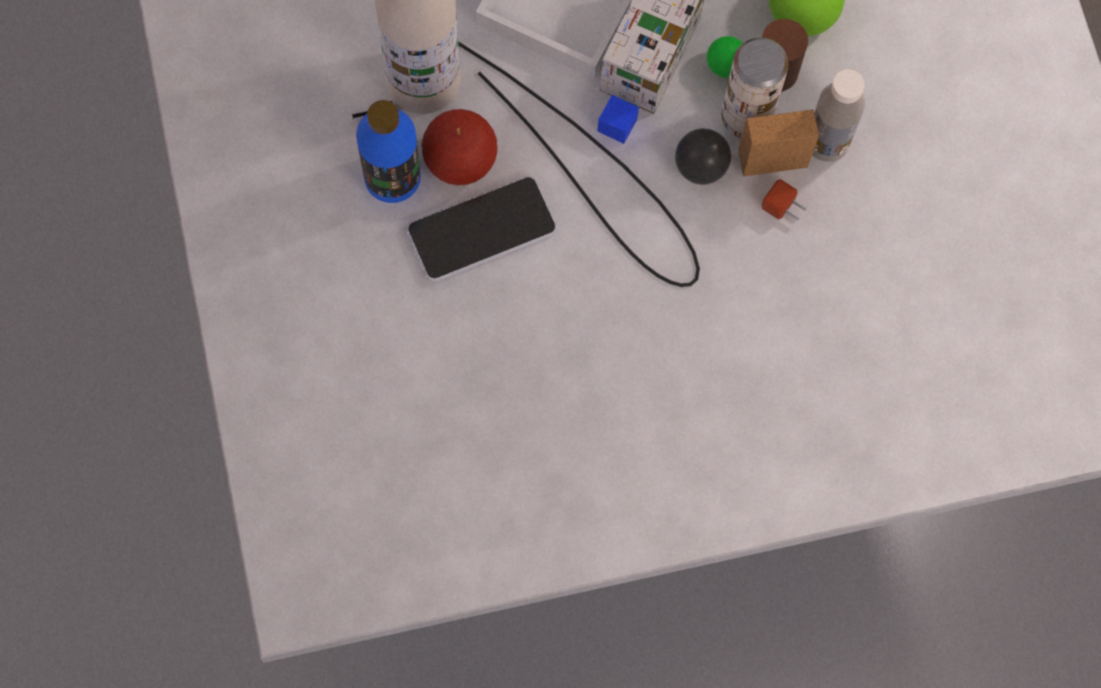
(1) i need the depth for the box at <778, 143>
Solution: about 2.01 metres
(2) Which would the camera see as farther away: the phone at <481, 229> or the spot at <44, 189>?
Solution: the spot at <44, 189>
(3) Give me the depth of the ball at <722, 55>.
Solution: about 2.08 metres
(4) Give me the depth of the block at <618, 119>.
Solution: about 2.07 metres
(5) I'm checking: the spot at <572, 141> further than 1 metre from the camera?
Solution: yes
